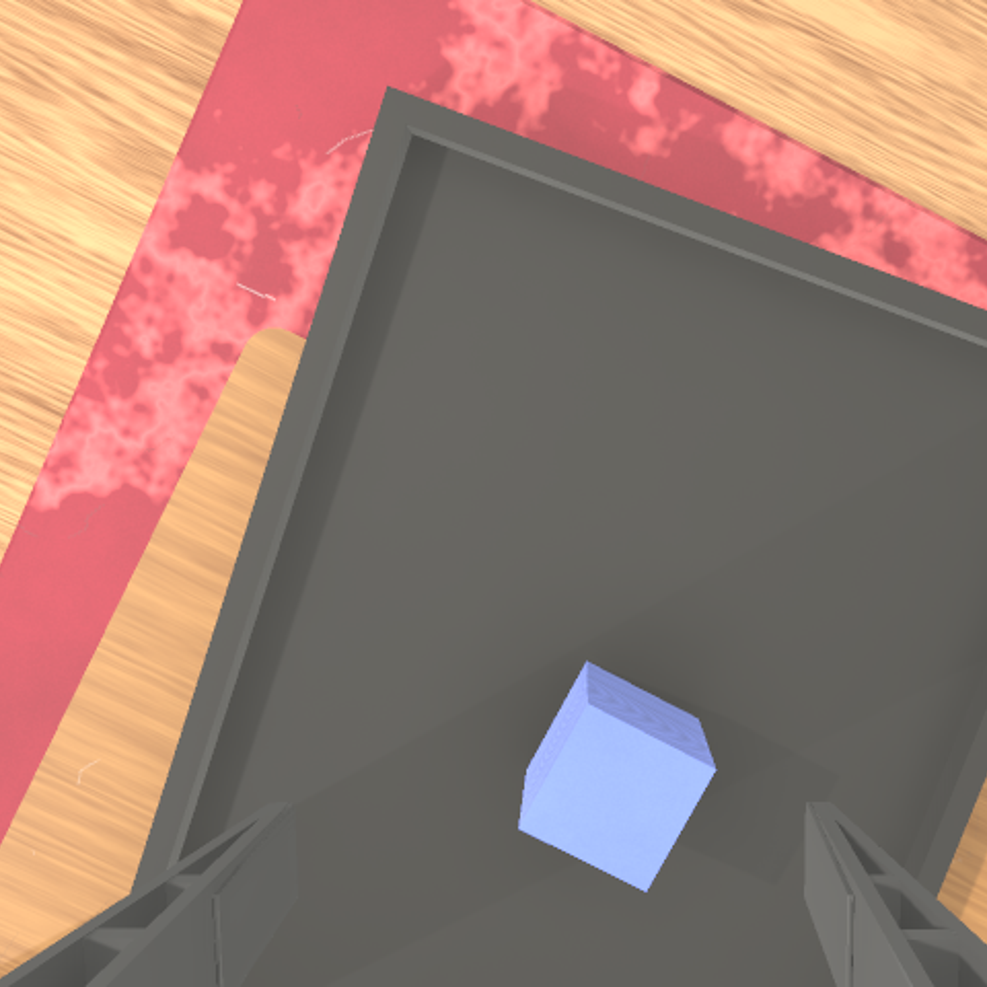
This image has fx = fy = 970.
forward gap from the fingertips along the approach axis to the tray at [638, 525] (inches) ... 5.7
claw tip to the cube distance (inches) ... 4.5
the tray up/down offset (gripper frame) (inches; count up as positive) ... 1.0
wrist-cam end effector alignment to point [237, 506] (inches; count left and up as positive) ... [3.8, 1.2]
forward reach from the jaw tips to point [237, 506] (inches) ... 5.6
